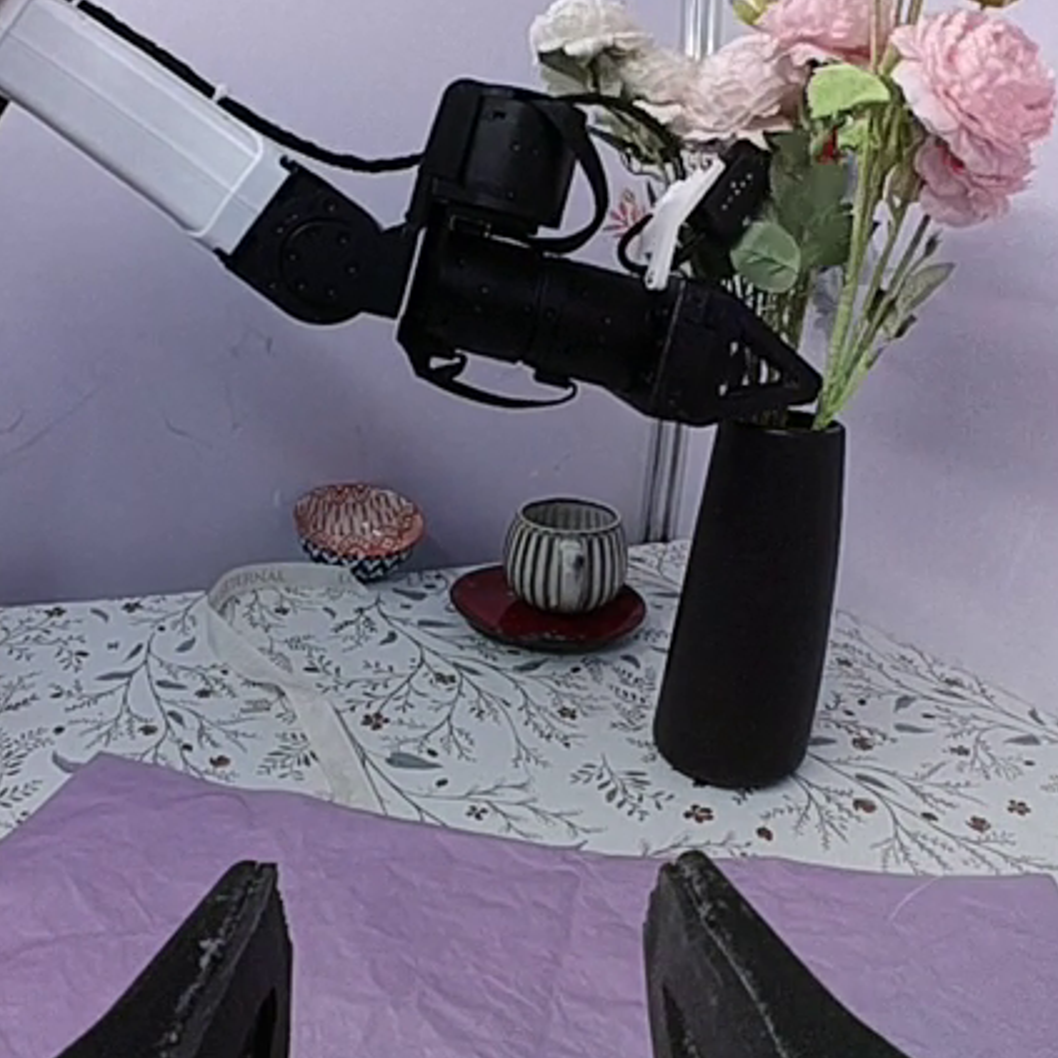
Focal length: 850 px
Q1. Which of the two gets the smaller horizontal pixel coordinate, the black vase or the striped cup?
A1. the striped cup

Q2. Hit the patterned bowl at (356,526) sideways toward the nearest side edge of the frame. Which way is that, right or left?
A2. left

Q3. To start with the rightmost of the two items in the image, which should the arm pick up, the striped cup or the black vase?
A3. the black vase

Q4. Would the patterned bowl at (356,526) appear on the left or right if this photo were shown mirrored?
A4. right

